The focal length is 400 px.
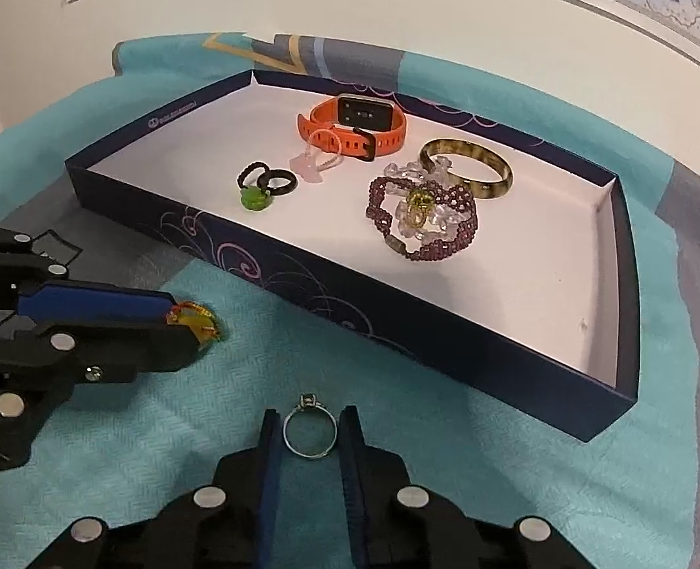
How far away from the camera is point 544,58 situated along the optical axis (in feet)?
0.893

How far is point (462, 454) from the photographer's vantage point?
0.121 meters

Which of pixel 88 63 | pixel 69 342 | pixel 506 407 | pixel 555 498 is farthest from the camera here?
pixel 88 63

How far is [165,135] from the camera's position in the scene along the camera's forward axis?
0.249 m

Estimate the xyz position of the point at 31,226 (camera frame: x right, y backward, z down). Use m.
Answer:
(-0.199, -0.194, -0.043)

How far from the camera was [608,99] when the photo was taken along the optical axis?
10.33 inches

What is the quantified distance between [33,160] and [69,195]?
0.115m

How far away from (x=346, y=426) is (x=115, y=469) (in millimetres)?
79

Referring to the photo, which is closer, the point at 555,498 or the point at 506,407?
the point at 555,498

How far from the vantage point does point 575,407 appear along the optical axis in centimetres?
11.6

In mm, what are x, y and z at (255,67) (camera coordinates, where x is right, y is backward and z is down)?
(-98, -392, -244)

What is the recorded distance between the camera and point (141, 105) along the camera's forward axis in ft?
1.104

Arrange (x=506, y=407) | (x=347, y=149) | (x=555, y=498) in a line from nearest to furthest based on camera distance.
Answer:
(x=555, y=498) < (x=506, y=407) < (x=347, y=149)

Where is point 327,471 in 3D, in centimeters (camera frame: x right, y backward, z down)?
(-0.6, -11.4, 5.8)

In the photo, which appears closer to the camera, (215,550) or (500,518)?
(215,550)

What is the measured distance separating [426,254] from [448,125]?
0.133 metres

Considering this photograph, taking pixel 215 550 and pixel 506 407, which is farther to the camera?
pixel 506 407

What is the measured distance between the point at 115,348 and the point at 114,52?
1.891ft

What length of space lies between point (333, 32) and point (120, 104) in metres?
0.233

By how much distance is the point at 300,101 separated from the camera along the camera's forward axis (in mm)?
300

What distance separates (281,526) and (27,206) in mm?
266

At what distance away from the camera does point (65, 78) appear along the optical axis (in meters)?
0.582

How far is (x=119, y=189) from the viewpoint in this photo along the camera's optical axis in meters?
0.172
